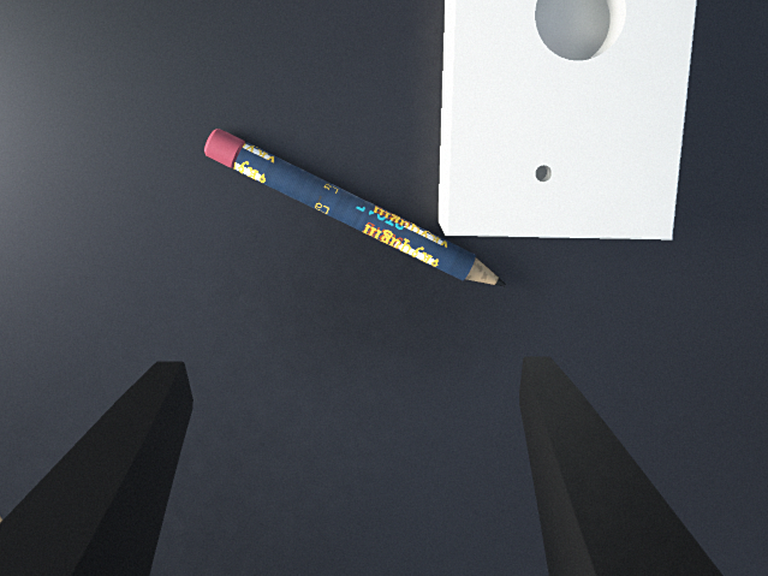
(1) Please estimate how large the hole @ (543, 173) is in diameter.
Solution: 0.5 cm
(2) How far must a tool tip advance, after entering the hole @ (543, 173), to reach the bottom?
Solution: 0.7 cm
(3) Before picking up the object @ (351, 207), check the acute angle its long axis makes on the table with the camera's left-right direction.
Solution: 26°
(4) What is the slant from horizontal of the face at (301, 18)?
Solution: 0°
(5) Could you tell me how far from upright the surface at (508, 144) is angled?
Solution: 90°
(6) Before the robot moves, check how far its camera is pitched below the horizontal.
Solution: 78°
